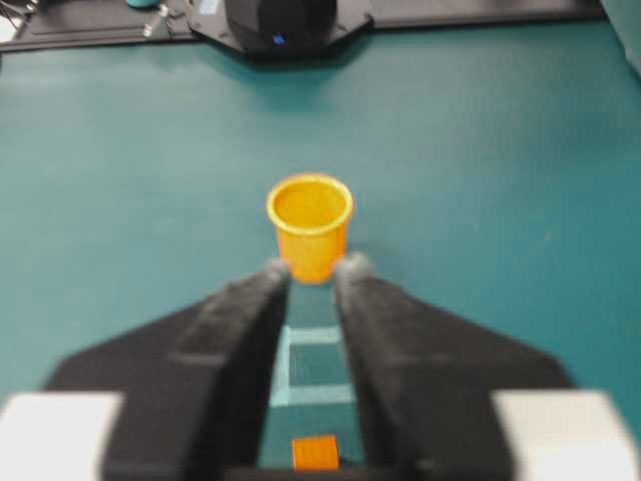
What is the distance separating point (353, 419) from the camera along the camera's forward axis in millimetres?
399

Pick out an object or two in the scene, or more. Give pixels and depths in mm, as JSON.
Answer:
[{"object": "block", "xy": [315, 454], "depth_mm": 356}]

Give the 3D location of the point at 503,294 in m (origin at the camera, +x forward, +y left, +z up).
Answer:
(0.467, -0.134, -0.032)

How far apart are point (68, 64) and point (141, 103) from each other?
0.120m

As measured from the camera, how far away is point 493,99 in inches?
24.83

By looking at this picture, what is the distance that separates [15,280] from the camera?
0.482 meters

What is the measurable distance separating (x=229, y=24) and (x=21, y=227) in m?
0.307

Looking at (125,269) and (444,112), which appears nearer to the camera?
(125,269)

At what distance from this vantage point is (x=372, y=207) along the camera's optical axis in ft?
1.743

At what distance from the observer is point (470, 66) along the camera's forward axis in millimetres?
671

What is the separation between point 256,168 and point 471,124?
8.03 inches

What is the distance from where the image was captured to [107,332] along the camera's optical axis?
0.449 metres

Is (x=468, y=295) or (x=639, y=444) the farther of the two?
(x=468, y=295)

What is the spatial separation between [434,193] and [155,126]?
26.8 centimetres

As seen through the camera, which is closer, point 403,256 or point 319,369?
point 319,369

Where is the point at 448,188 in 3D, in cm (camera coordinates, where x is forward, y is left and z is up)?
(54.5, -11.0, 5.1)

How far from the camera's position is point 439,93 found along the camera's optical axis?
2.098 ft

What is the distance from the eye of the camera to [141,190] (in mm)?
550
